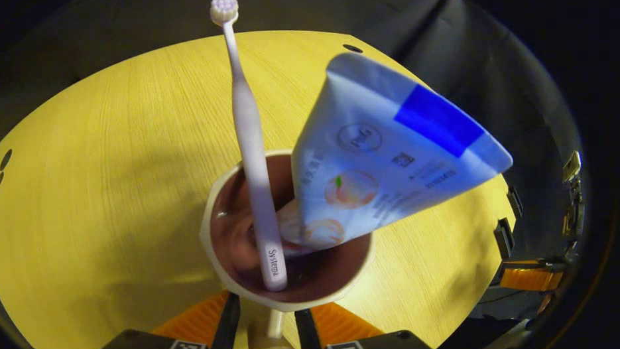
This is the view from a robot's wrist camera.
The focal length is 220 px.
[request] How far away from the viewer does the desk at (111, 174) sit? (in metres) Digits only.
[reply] 0.139
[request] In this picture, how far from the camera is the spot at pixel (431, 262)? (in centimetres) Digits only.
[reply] 20.3
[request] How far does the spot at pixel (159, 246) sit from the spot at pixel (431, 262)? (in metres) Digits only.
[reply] 0.282
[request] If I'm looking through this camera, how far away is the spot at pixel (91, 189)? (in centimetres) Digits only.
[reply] 12.3
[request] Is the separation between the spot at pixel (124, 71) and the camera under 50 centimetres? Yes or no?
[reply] Yes.
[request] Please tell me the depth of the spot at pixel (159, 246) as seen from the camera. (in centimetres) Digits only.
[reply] 12.7
